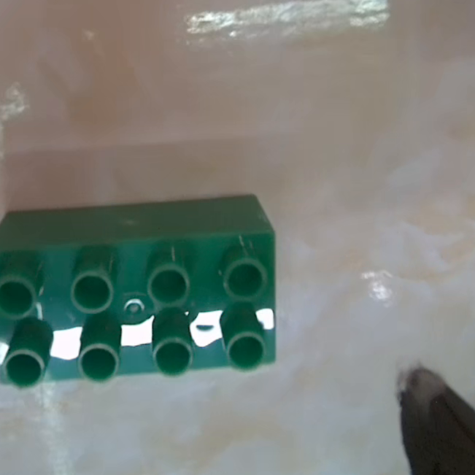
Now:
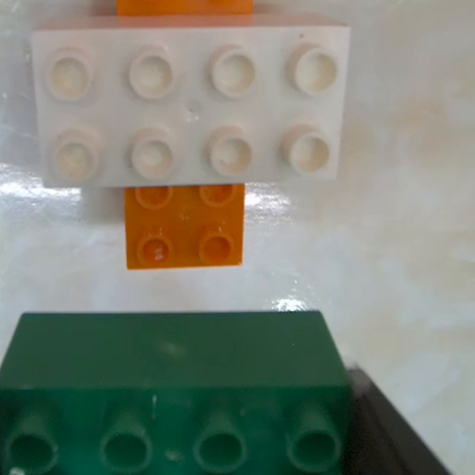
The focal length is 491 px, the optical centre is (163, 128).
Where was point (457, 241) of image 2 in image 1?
out of view
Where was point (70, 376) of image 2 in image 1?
moved
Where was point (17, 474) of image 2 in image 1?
on the gripper
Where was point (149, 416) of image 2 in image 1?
moved
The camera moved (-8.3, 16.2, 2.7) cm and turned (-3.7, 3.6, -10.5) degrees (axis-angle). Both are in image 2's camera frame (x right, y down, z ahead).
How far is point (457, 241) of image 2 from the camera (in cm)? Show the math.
In image 1: out of view, so can't triangulate
Depth by eye ≈ 15.9 cm
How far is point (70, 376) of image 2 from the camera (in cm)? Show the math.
In image 1: it moved, so can't triangulate
Depth by eye ≈ 7.8 cm
